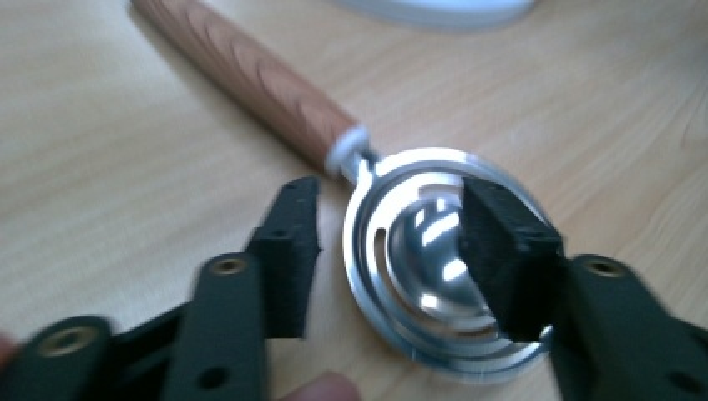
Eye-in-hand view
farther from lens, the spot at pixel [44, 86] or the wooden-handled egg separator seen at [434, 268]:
The spot at pixel [44, 86].
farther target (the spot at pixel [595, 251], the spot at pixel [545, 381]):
The spot at pixel [595, 251].
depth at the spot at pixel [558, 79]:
19.1 centimetres.
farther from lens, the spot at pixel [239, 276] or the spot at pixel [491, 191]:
The spot at pixel [491, 191].
